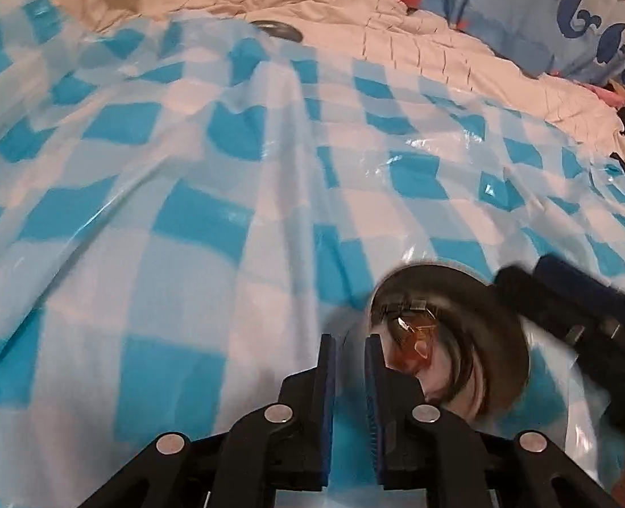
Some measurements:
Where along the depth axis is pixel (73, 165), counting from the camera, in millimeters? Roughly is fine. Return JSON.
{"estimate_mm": 197}
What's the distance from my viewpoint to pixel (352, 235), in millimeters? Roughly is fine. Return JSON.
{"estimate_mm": 246}
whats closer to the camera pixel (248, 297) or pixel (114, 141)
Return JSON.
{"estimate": "pixel (248, 297)"}
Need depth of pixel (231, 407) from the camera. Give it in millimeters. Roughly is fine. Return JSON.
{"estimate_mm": 144}
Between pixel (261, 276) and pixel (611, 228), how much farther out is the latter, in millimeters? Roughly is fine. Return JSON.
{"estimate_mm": 104}
